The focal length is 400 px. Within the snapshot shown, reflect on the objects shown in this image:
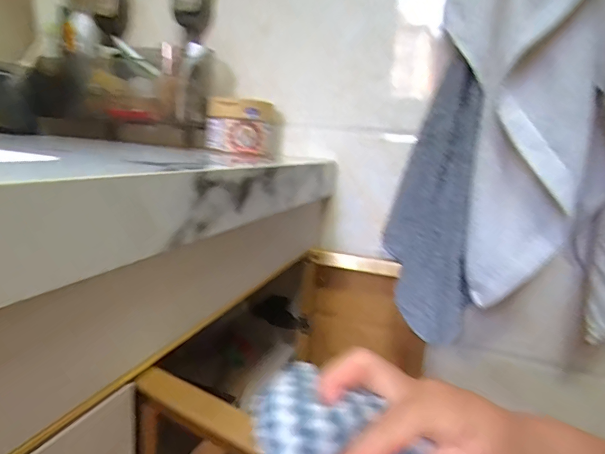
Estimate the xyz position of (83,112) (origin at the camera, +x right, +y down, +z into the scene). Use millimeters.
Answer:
(-364, -190, 666)

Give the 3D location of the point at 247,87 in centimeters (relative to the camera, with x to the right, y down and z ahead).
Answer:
(-9.0, -23.0, 66.0)

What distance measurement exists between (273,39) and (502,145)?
1.309ft

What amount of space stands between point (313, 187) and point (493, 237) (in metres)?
0.231

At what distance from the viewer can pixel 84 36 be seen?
2.022ft

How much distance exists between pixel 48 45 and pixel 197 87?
0.237 meters

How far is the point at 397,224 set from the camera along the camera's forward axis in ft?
1.845

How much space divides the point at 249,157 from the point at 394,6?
294 mm

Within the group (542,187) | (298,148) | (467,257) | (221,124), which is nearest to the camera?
(542,187)

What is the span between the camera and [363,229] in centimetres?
63.0

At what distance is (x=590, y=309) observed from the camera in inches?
19.11

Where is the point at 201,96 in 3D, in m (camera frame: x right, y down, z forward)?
(-0.155, -0.200, 0.615)

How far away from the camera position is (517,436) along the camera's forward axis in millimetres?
221

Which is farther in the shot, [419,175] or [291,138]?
[291,138]

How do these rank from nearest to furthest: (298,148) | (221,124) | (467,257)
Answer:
(467,257) → (221,124) → (298,148)

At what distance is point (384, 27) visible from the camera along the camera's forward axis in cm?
57.8

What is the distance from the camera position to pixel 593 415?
1.785ft

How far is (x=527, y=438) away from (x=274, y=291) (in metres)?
0.474

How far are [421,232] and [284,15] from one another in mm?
411

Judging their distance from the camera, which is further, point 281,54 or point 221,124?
point 281,54

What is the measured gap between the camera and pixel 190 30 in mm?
666

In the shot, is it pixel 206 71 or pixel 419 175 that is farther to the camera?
pixel 206 71

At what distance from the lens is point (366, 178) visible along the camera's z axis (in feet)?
2.022
